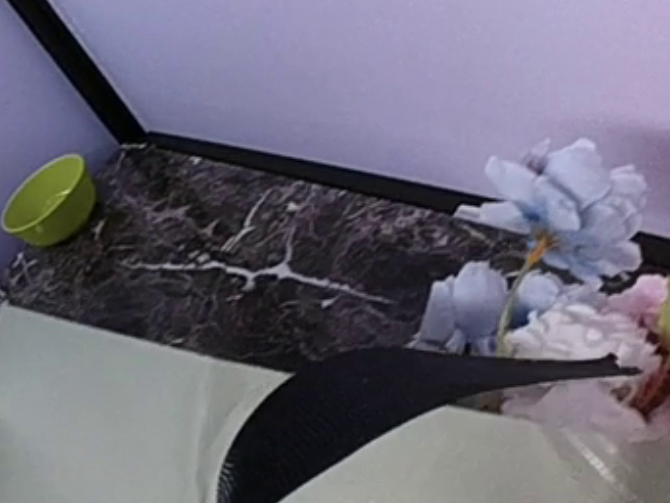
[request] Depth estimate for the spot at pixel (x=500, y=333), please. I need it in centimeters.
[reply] 32.2 cm
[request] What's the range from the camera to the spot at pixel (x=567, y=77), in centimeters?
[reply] 35.4 cm
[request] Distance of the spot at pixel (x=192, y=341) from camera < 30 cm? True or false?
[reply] false
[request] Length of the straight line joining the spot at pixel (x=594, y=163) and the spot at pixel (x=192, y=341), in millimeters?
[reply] 336 mm
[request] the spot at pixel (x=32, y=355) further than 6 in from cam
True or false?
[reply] true
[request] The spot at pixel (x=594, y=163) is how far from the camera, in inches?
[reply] 9.3 in
